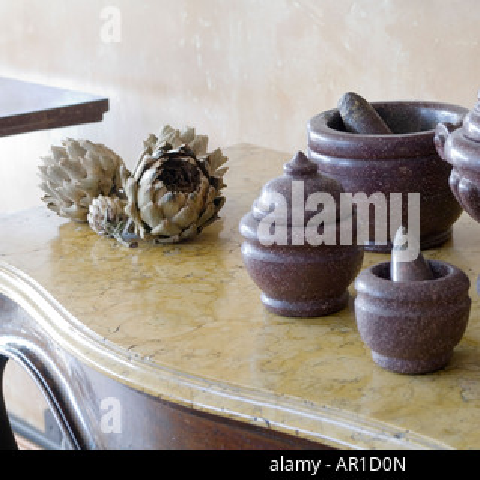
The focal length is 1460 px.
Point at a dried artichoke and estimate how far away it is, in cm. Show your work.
Pixel: (175, 187)
Opposite edges: (155, 240), (193, 130)
Size in the image = sqrt((193 - 155)^2 + (240 - 130)^2) = 116 px
Actual size: about 13.3 cm
Distance from the camera = focal length * actual size / size in the image = 1460 * 13.3 / 116 = 167.4 cm
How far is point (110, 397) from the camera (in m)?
1.437
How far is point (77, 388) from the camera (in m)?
1.506
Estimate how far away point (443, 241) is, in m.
1.688
